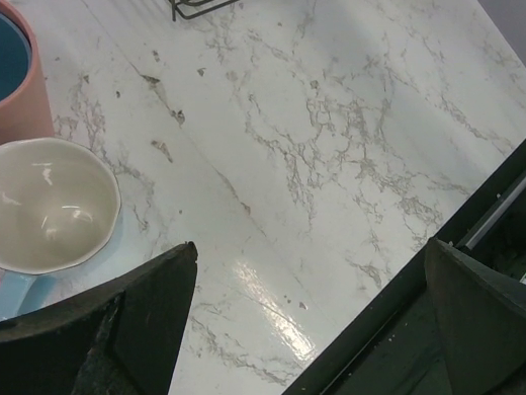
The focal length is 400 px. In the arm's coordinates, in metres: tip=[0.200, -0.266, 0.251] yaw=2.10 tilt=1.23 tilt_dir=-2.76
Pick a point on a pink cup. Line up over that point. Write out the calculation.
Pink cup: at (21, 116)
Where the gripper would land: (213, 299)
Gap right in the picture ~ -0.143 m
Gap up in the picture ~ 0.100 m
Picture right, in the arm's axes = (cos(yaw), sin(yaw)) = (cos(2.10), sin(2.10)) = (-0.505, 0.863)
Picture up, in the arm's axes = (-sin(yaw), cos(yaw)) = (-0.863, -0.505)
Move = gap right * picture right + gap up * picture up = -0.143 * (-0.505, 0.863) + 0.100 * (-0.863, -0.505) = (-0.014, -0.174) m
Target = tip + move = (0.200, -0.266) + (-0.014, -0.174) = (0.186, -0.440) m
Distance to move = sqrt((-0.014)**2 + (-0.174)**2) = 0.175 m
Lined up already (within 0.02 m)? 0.175 >= 0.02, so no
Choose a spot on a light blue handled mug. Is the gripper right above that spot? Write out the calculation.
Light blue handled mug: at (53, 203)
Where the gripper would land: (213, 299)
Gap right in the picture ~ -0.137 m
Gap up in the picture ~ 0.071 m
Picture right, in the arm's axes = (cos(yaw), sin(yaw)) = (cos(2.10), sin(2.10)) = (-0.505, 0.863)
Picture up, in the arm's axes = (-sin(yaw), cos(yaw)) = (-0.863, -0.505)
Move = gap right * picture right + gap up * picture up = -0.137 * (-0.505, 0.863) + 0.071 * (-0.863, -0.505) = (0.008, -0.154) m
Target = tip + move = (0.200, -0.266) + (0.008, -0.154) = (0.208, -0.420) m
Distance to move = sqrt(0.008**2 + (-0.154)**2) = 0.154 m
Lined up (within 0.02 m)? 0.154 >= 0.02, so no
